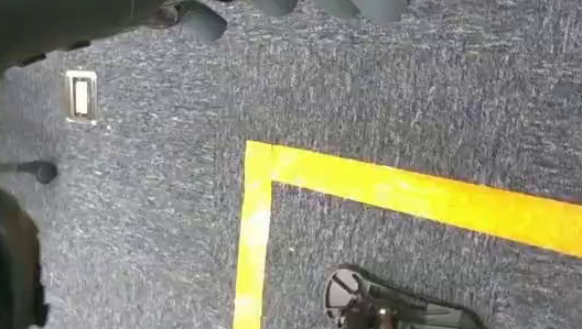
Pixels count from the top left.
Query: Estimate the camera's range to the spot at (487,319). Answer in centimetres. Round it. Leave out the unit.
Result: 57
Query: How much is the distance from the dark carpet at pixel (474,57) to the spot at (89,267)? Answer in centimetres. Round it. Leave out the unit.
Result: 87
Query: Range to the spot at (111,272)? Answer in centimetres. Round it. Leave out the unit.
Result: 97
